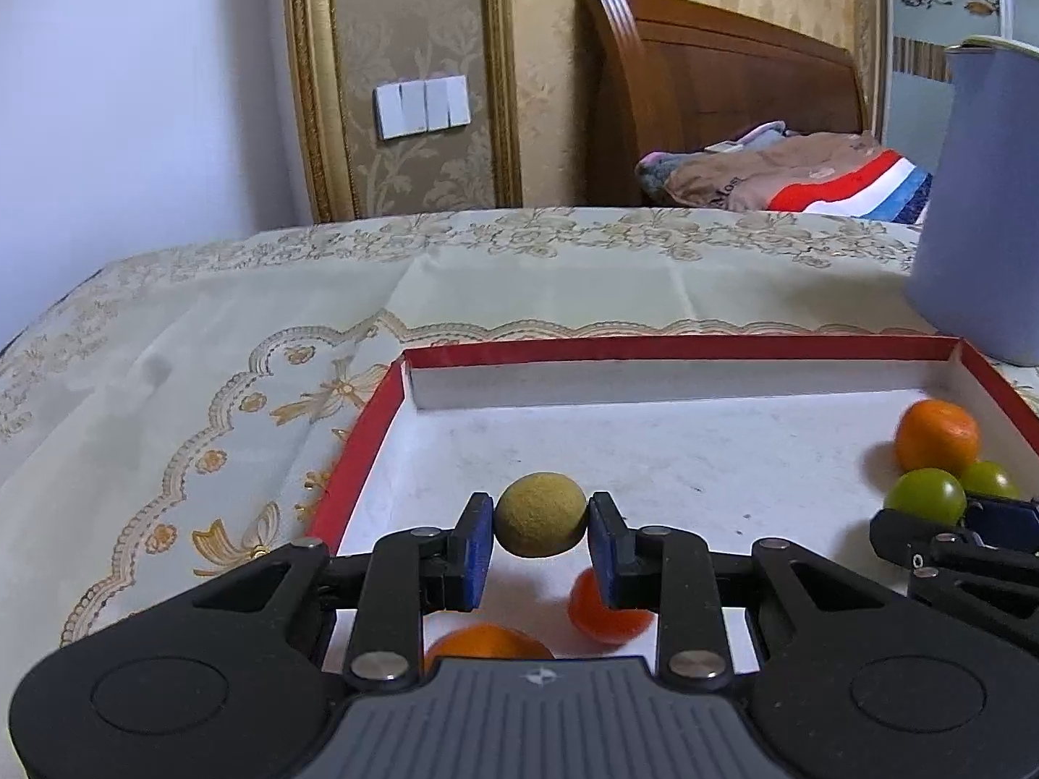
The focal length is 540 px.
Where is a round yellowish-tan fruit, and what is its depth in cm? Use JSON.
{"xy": [538, 520], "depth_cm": 14.1}
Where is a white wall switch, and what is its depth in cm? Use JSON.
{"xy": [458, 86], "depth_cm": 83.3}
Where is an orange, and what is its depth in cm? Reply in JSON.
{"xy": [936, 435], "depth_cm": 18.7}
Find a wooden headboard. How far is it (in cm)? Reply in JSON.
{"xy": [687, 76], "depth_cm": 113.7}
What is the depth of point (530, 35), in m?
0.927
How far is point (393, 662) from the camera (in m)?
0.060
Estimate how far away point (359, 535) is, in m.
0.187
